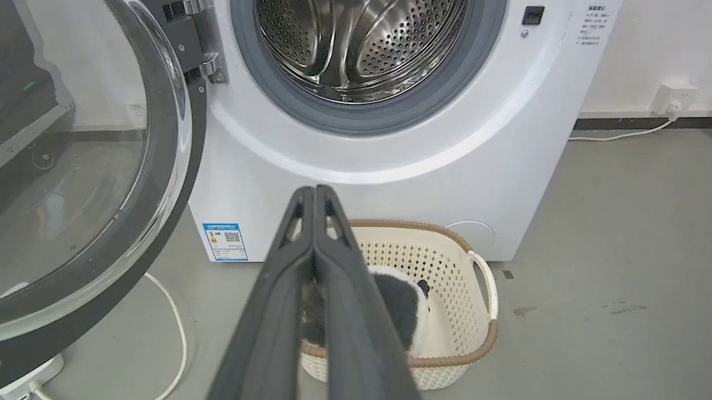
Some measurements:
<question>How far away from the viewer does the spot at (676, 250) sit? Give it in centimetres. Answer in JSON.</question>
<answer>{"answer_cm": 77.1}</answer>
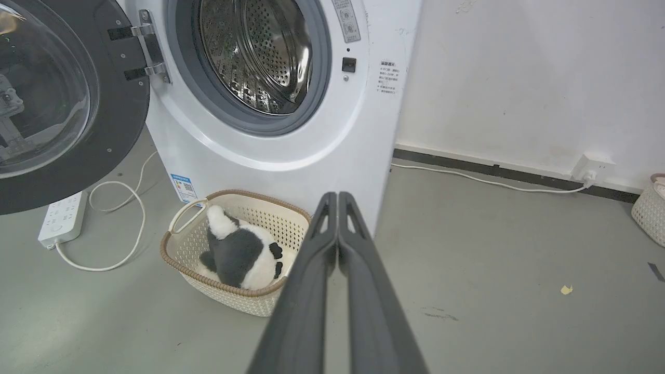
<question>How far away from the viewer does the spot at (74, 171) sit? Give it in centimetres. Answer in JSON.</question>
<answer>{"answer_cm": 48.4}</answer>
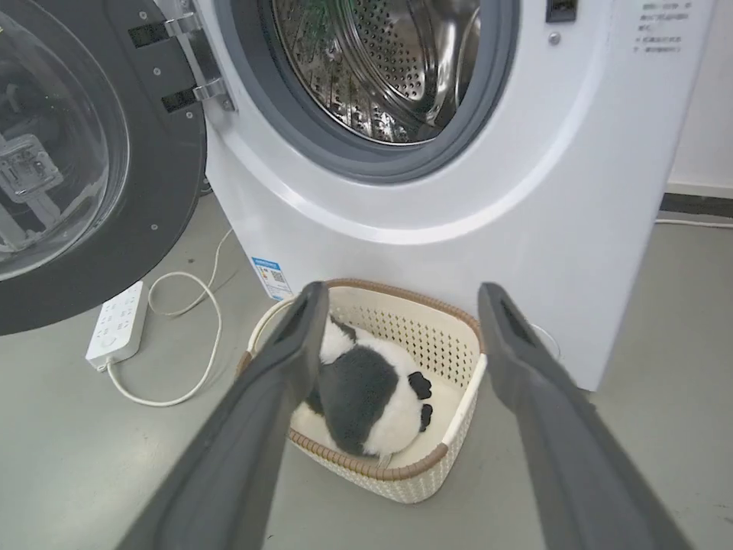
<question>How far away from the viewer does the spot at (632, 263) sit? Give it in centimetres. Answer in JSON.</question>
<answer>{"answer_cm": 34.5}</answer>
